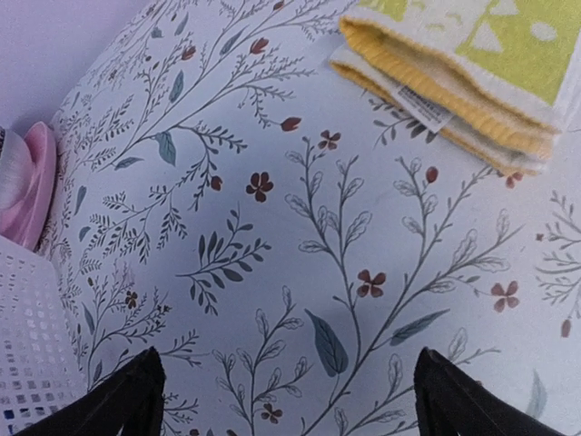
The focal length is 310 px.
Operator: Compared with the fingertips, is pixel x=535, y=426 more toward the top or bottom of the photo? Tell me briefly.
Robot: Pixel x=535, y=426 is nearer the bottom of the photo than the fingertips.
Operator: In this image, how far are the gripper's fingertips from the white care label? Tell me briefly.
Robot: 12.1 cm from the fingertips.
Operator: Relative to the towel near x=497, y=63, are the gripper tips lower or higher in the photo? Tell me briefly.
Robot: In the photo, the gripper tips appear lower than the towel near x=497, y=63.
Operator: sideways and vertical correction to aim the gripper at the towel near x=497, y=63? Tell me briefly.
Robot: Slide 9.6 cm to the right and 10.3 cm up.
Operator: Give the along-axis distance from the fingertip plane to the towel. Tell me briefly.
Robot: 6.7 cm along the approach axis.
